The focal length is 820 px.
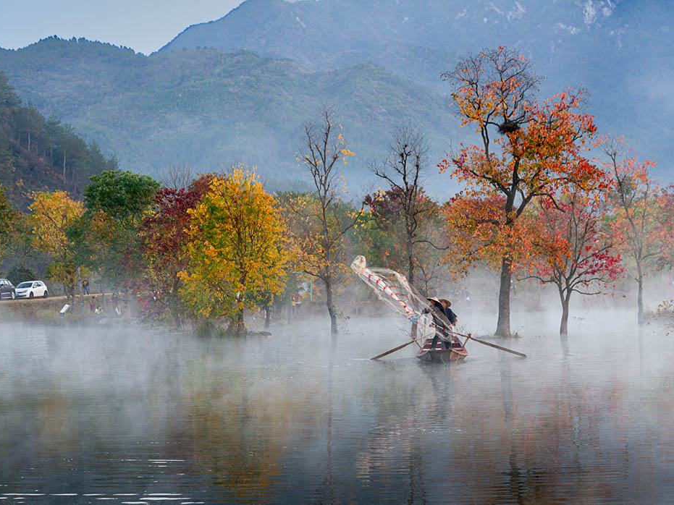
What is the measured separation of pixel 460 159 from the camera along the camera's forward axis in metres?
52.7

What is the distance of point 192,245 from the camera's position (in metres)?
63.6

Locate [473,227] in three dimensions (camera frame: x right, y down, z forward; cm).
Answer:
(870, -160, 5279)

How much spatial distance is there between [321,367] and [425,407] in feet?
48.4

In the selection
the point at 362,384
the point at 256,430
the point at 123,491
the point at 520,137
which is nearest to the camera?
the point at 123,491

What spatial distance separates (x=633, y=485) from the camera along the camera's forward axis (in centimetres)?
1621

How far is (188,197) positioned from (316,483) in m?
57.1

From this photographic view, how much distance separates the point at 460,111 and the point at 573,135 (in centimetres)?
725

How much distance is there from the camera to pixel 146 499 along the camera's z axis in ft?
51.1

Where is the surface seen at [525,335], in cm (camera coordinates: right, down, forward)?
(1380, 608, 6064)

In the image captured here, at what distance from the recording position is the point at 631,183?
230 ft

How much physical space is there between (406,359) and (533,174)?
15577 mm

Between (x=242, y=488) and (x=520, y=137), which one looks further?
(x=520, y=137)

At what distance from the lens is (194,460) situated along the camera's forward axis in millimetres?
19040

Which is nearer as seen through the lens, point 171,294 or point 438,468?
point 438,468

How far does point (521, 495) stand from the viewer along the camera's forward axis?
51.4 ft

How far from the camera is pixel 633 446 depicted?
786 inches

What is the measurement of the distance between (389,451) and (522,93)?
37.8 metres

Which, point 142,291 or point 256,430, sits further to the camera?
point 142,291

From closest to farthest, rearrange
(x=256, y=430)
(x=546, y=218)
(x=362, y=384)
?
1. (x=256, y=430)
2. (x=362, y=384)
3. (x=546, y=218)

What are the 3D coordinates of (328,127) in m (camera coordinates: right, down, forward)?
(-0.68, -9.74, 64.31)

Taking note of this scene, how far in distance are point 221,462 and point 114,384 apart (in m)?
18.1

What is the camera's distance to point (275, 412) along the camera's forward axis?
26.4 metres
